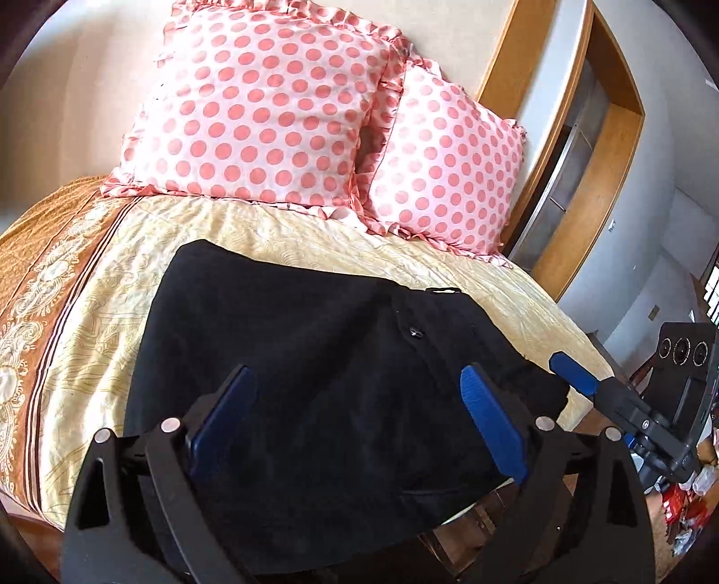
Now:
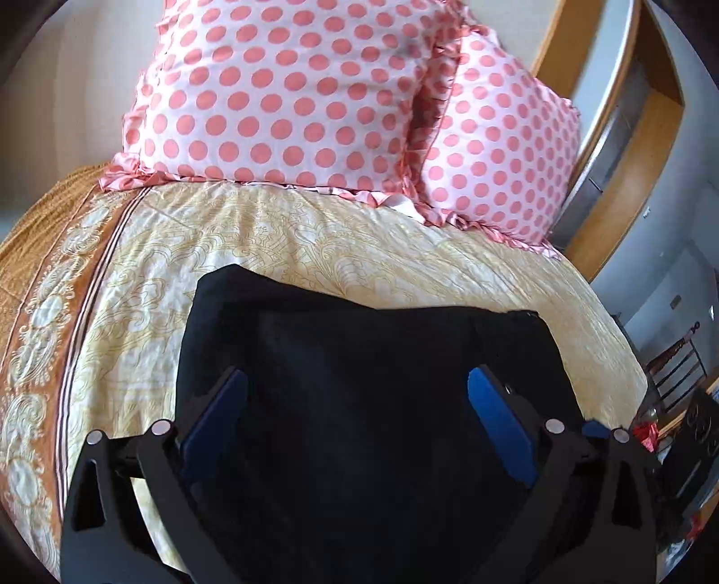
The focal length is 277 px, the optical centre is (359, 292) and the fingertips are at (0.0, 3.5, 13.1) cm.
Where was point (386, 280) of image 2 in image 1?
[323, 266]
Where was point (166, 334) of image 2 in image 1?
[148, 287]
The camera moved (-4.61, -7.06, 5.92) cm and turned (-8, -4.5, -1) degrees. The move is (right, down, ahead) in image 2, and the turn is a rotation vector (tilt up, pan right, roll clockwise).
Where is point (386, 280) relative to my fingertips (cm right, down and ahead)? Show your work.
In image 1: (323, 266)
Lens distortion: small
Without the rotation = (323, 266) rotated by (8, 4.5, 1) degrees = (345, 226)
Parallax in y = 226 - 280 = -54 px
Pixels from centre = 226 - 292 = -66 px
Depth = (focal length × move down - pixels from centre × move ahead) / parallax = (277 × (-7.06) - (-66) × 5.92) / (-54) = (-1955.62 - (-390.72)) / (-54) = -1564.9 / (-54) = 29.0 cm
Right of the camera = (x - centre x) × depth / focal length = (386 - 359) × 29.0 / 277 = 2.8 cm
Down from the camera = (y - centre y) × depth / focal length = (280 - 292) × 29.0 / 277 = -1.3 cm
From the fingertips = (right, down, depth) - fingertips = (2.8, -1.3, 29.0) - (0.0, 3.5, 13.1) = (2.8, -4.8, 15.9) cm
Would the fingertips close on that exact spot? no
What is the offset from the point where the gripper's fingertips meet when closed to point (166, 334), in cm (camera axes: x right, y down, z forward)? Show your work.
In image 1: (148, 287)
Lens distortion: too large to triangulate
Estimated depth ≈ 16.7 cm
Right of the camera ≈ -14.3 cm
Down from the camera ≈ 3.1 cm
From the fingertips = (right, down, depth) - fingertips = (-14.3, 3.1, 16.7) - (0.0, 3.5, 13.1) = (-14.3, -0.4, 3.6) cm
Would the fingertips close on that exact spot? no
